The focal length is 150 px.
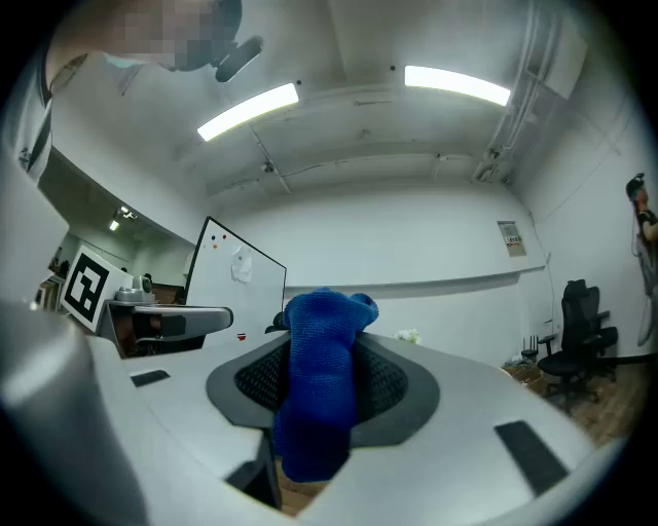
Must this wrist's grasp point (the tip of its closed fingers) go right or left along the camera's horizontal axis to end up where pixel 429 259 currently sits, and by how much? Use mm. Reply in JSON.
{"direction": "right", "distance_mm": 1174}

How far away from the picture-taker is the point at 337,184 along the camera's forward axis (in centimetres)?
231.0

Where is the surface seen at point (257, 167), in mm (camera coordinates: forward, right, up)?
(2130, -1105, 1425)

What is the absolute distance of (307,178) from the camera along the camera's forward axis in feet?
7.349

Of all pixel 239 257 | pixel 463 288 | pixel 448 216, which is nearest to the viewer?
pixel 239 257

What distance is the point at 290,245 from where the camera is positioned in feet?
6.843

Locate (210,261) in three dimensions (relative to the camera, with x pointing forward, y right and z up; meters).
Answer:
(0.877, -0.770, -0.024)

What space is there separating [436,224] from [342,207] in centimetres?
127.0

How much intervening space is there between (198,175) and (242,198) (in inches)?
37.21

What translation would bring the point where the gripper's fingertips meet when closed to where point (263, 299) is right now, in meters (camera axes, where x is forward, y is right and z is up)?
(1.325, -0.619, -0.358)

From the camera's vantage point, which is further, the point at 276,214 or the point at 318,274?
the point at 276,214

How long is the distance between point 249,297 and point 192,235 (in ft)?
6.712

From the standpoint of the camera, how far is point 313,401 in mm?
68

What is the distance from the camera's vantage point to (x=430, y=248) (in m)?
1.627

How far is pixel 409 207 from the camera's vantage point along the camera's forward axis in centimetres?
187.9

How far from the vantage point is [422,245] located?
1.665 m

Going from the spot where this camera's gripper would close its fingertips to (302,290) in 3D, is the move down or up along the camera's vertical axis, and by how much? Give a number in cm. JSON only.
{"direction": "down", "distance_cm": 35.5}

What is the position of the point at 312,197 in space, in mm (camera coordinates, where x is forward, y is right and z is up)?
(2322, -240, 940)

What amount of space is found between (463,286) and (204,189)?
4.336 meters

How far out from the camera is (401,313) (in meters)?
1.587

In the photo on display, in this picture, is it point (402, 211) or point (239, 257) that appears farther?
point (402, 211)

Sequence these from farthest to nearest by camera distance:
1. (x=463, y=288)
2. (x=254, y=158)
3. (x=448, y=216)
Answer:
(x=254, y=158) → (x=448, y=216) → (x=463, y=288)

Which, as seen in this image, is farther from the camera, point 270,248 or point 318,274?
point 270,248

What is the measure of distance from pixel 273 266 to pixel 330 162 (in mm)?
1523

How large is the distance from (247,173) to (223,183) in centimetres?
58.7

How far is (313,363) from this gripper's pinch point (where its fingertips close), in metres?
0.030

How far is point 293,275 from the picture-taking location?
1908 mm
